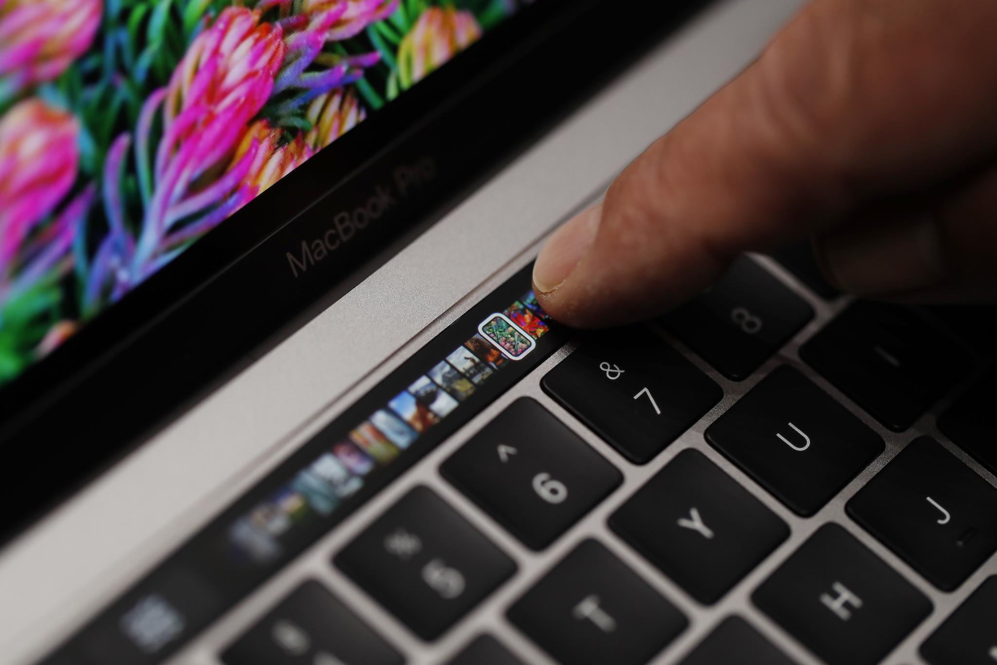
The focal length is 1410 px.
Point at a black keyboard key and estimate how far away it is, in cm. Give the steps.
Location: (699, 526)
Edge pixels: (629, 501), (769, 552)
Size in pixels = sqrt((769 - 629)^2 + (552 - 501)^2) = 149 px
True size ≈ 1.8 cm
Depth = focal length * true size / size in pixels = 1410 * 1.8 / 149 = 17.0 cm
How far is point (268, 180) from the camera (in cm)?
18.1
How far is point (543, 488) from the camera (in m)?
0.17
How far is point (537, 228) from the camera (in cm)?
19.4
